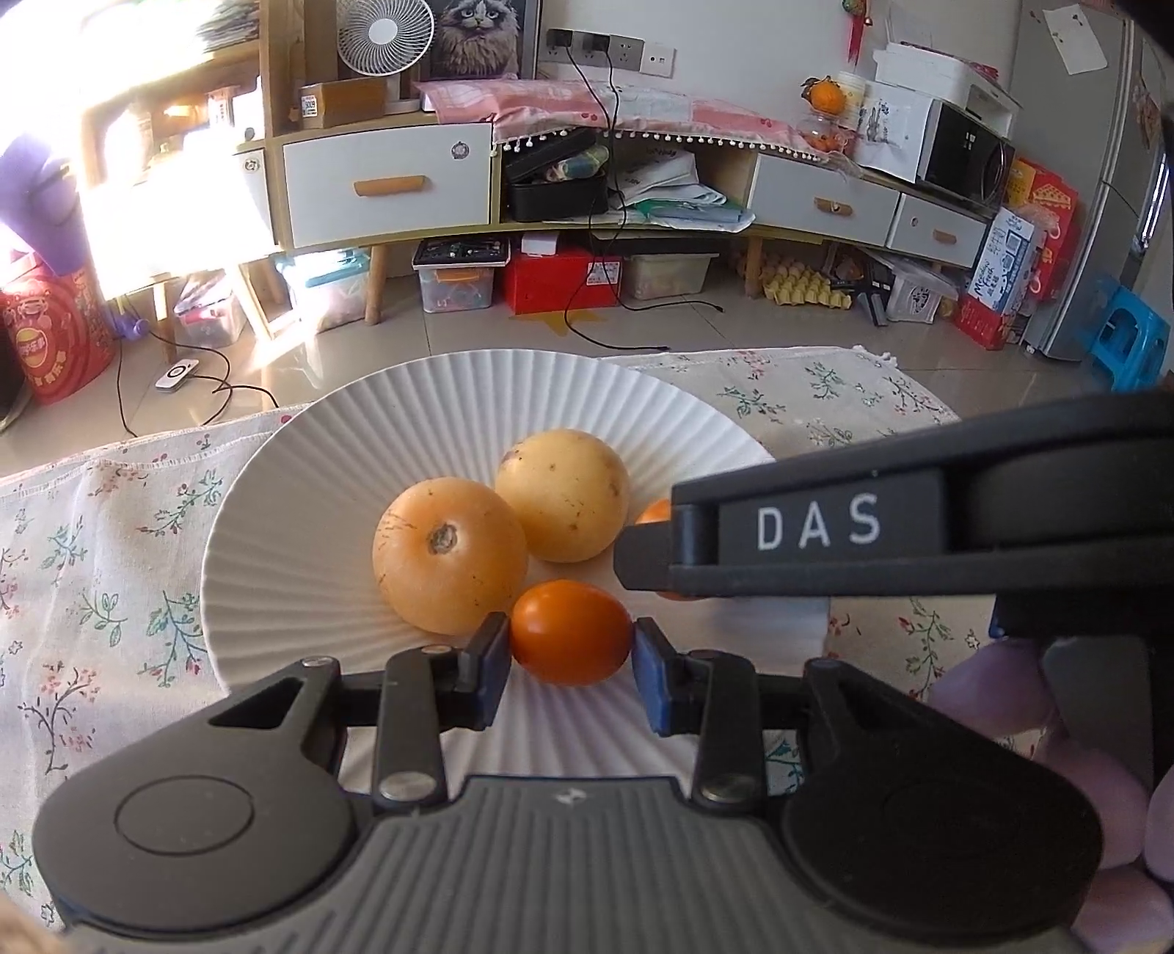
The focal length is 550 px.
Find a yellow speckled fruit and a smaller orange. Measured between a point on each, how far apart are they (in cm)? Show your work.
Yellow speckled fruit: at (564, 481), depth: about 18.6 cm
Smaller orange: at (569, 630), depth: about 13.5 cm
Gap in the image plane: about 3.9 cm
Depth gap = 18.6 - 13.5 = 5.1 cm
Distance = sqrt(gap in the image plane^2 + depth gap^2) = sqrt(3.9^2 + 5.1^2) = 6.4 cm
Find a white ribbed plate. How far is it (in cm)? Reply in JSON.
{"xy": [287, 588], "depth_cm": 16.0}
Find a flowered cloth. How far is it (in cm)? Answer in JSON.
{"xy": [103, 534], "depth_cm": 19.3}
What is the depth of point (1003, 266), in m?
1.154
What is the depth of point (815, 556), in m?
0.065
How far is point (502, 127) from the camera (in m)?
0.760
